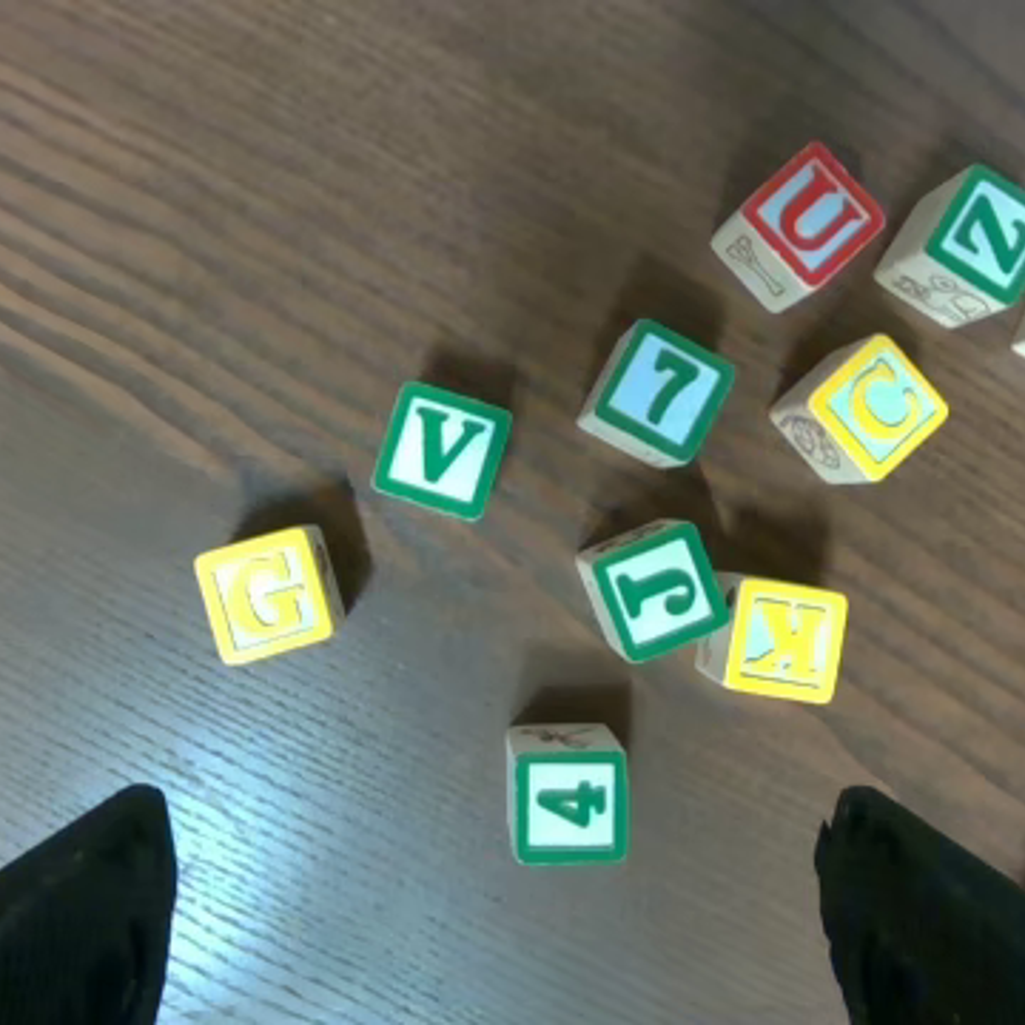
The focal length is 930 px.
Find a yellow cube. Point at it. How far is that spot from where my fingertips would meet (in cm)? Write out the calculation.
Where the fingertips would meet: pixel (481, 841), depth ~ 9.5 cm
Yellow cube: pixel (266, 573), depth ~ 24.1 cm
Ahead = object depth - fingertip depth = 24.1 - 9.5 = 14.6 cm
Right of the fingertips ~ -5.7 cm
Down from the fingertips ~ -1.8 cm
Straight-line distance = sqrt(ahead**2 + right**2 + down**2) = sqrt(14.6**2 + (-5.7)**2 + (-1.8)**2) = 15.8 cm
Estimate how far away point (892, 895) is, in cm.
7.7
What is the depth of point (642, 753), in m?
0.276
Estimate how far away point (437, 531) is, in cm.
27.3
